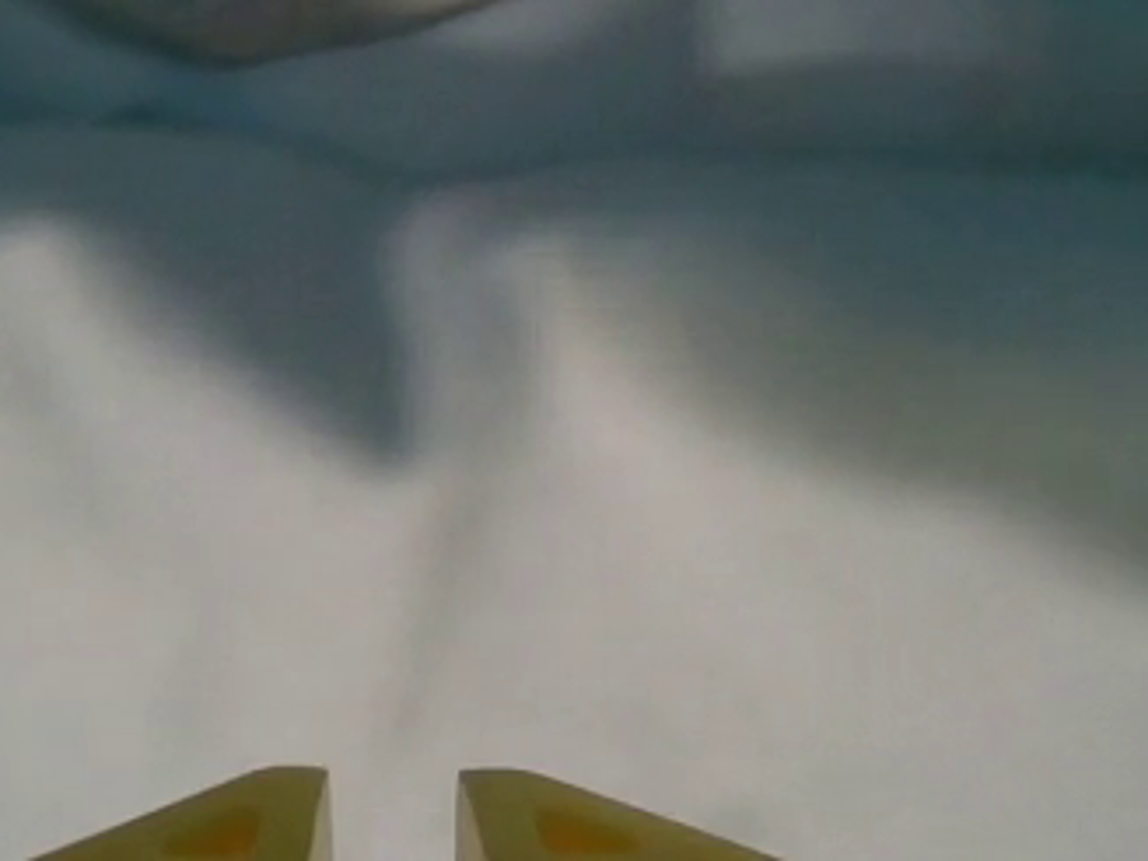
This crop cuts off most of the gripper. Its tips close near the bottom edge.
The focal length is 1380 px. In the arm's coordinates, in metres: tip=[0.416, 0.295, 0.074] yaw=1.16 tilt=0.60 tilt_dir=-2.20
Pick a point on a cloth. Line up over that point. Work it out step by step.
Cloth: at (421, 484)
Going straight down, the gripper lands at: (629, 587)
Gap right in the image ≈ -0.019 m
Gap up in the image ≈ 0.007 m
Image right, in the arm's axes = (cos(yaw), sin(yaw)) = (cos(1.16), sin(1.16)) = (0.399, 0.917)
Image up, in the arm's axes = (-sin(yaw), cos(yaw)) = (-0.917, 0.399)
Move = gap right · image right + gap up · image up = -0.019 · (0.399, 0.917) + 0.007 · (-0.917, 0.399) = (-0.014, -0.015) m
New position = tip + move = (0.416, 0.295) + (-0.014, -0.015) = (0.402, 0.280) m
Length of the move = √((-0.014)² + (-0.015)²) = 0.021 m
Lined up to begin with (within 0.02 m)? 0.021 ≥ 0.02, so no
